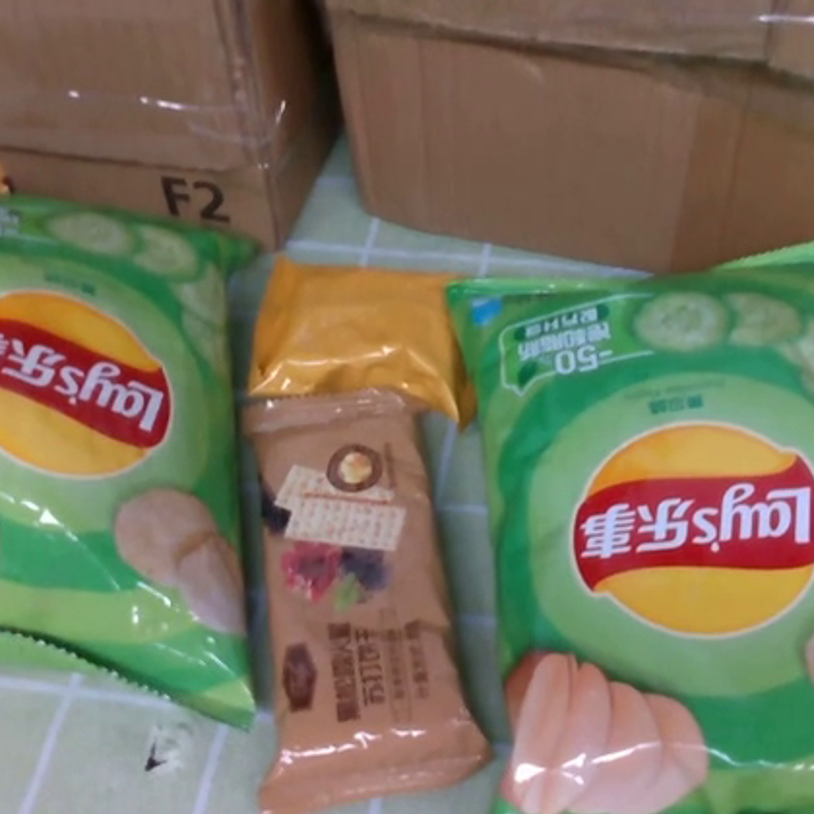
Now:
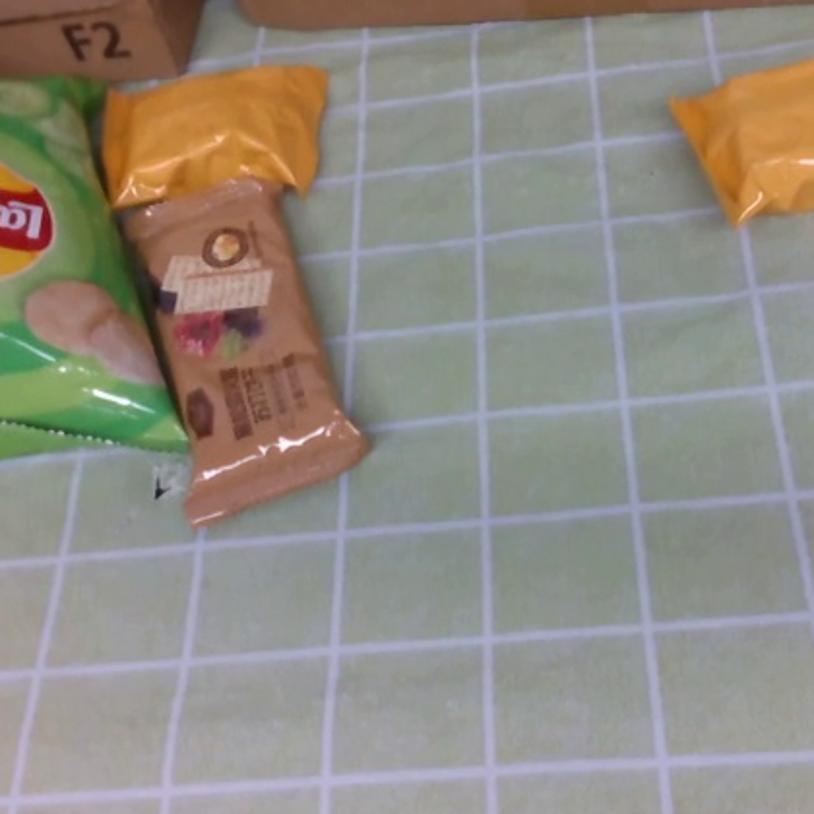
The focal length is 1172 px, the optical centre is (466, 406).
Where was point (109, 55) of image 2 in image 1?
[207, 216]
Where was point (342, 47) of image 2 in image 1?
[459, 259]
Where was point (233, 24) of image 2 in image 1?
[344, 210]
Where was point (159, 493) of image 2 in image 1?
[152, 764]
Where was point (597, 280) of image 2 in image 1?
hidden
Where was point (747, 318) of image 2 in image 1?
out of view
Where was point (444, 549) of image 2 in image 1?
out of view
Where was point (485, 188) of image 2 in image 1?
hidden
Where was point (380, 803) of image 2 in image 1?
out of view
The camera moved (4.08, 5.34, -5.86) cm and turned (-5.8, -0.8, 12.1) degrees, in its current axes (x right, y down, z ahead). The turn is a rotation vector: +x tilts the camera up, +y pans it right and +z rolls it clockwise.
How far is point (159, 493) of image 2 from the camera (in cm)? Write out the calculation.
In image 1: (152, 764)
Lens distortion: small
With the camera's turn undone = (152, 764) rotated by (5.8, 0.8, -12.1) degrees = (245, 691)
Disparity in y = 691 - 493 = 198 px
Pixels from centre = 691 - 406 = 285 px
Depth = (focal length · move down - pixels from centre · move ahead) / disparity = (1172 · 5.34 - 285 · (-5.86)) / 198 = (6258.48 - (-1670.1)) / 198 = 7928.58 / 198 = 40.0 cm
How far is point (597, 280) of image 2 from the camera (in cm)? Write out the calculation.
In image 1: hidden, so can't triangulate
Depth by eye ≈ 42.4 cm
